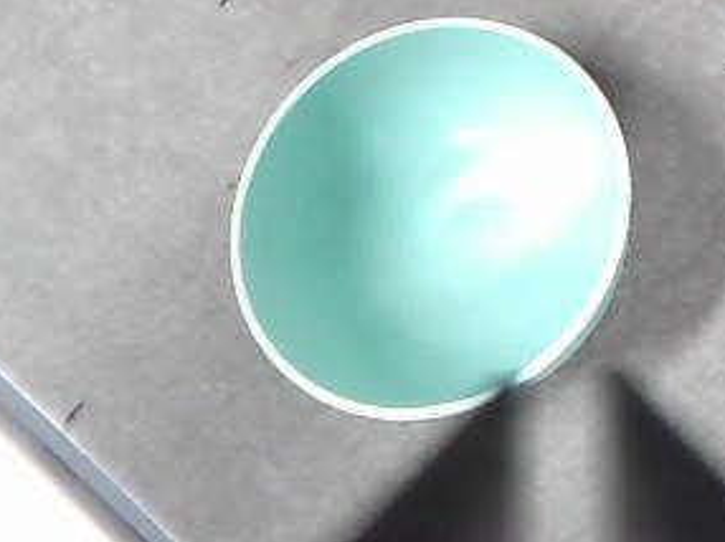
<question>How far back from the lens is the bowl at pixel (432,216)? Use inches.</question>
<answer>15.1</answer>
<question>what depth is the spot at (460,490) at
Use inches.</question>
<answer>3.8</answer>
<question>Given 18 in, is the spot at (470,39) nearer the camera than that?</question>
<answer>Yes</answer>
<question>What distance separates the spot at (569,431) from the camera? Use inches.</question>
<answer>13.8</answer>
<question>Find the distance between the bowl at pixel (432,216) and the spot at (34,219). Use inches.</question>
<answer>6.2</answer>
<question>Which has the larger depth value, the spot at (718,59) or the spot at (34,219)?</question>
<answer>spot at (34,219)</answer>
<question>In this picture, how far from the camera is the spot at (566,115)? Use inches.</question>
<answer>13.7</answer>
